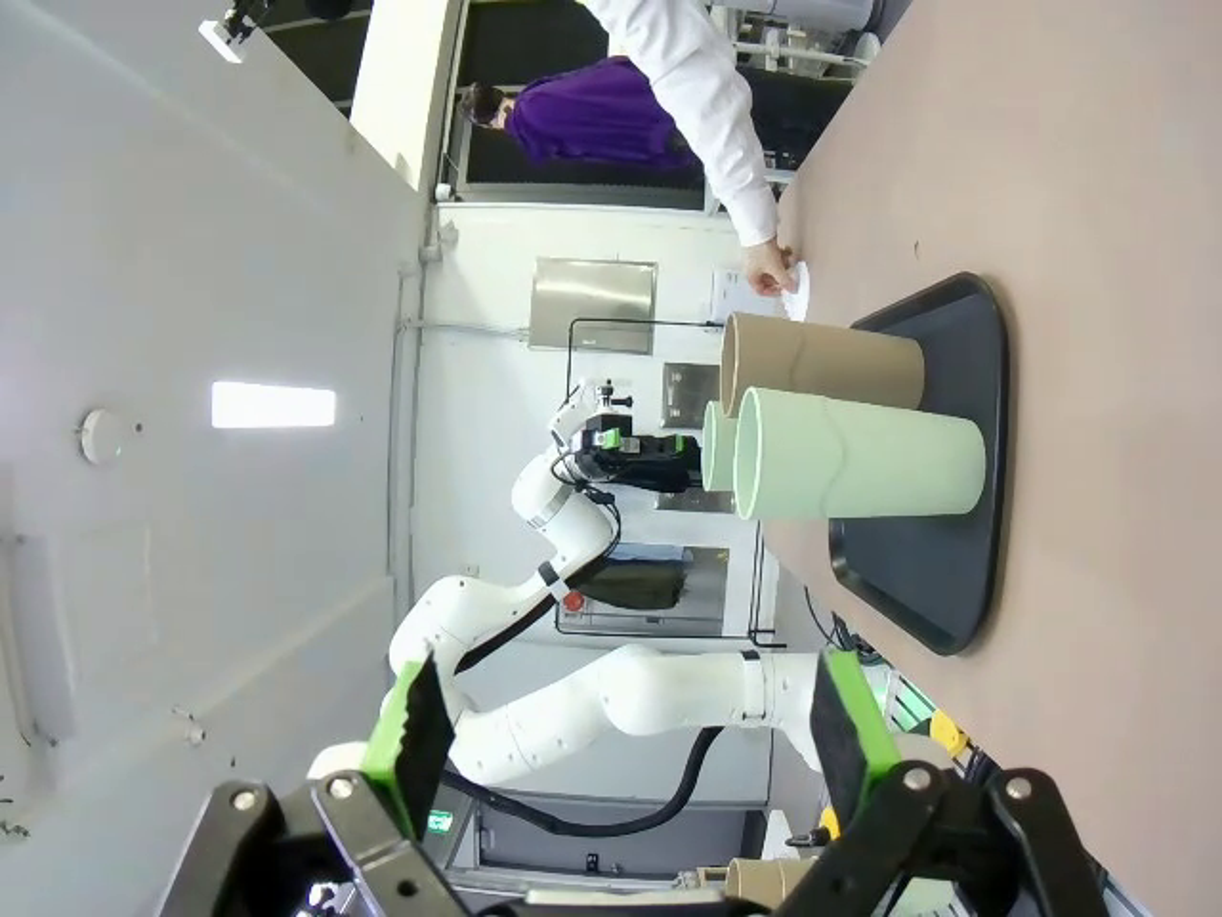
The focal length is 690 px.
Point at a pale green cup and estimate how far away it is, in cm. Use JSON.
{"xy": [816, 457], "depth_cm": 40.2}
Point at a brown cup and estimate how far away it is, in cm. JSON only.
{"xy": [778, 354], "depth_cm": 50.2}
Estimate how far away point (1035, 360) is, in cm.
35.3
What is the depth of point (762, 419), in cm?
40.4
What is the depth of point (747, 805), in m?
4.20
